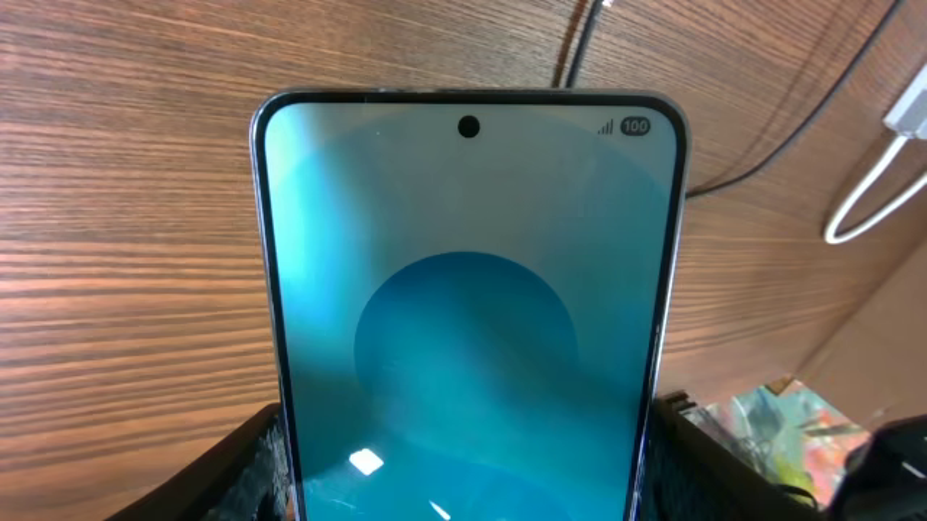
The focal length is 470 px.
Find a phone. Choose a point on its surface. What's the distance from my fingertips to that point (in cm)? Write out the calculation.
Where the fingertips would meet: pixel (459, 427), depth ≈ 9.5 cm
Phone: pixel (468, 210), depth ≈ 7.8 cm
Ahead = object depth - fingertip depth = 7.8 - 9.5 = -1.7 cm
Right of the fingertips ≈ 0.2 cm
Down from the fingertips ≈ -4.2 cm
Straight-line distance = sqrt(ahead^2 + right^2 + down^2) = sqrt((-1.7)^2 + 0.2^2 + (-4.2)^2) = 4.5 cm
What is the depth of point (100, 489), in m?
0.220
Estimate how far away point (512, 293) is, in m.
0.083
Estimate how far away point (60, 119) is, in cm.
13.0
